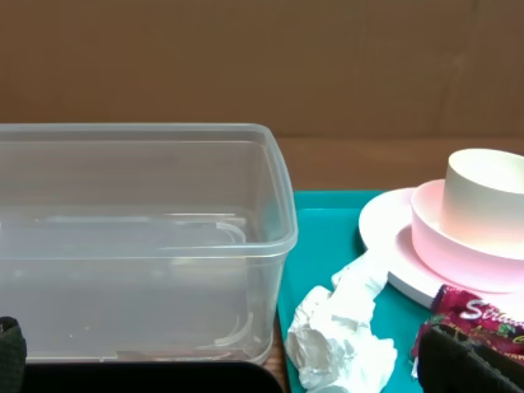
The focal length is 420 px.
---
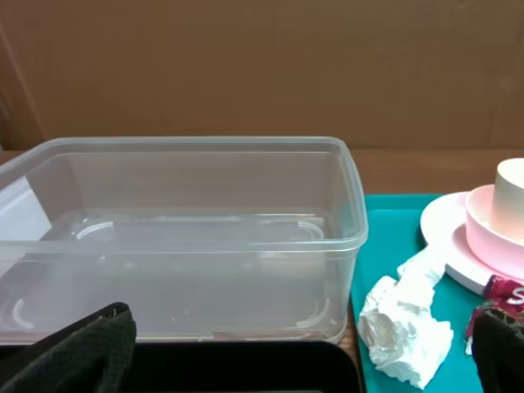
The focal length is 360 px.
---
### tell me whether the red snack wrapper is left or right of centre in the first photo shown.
right

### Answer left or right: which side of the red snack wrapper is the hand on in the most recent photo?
left

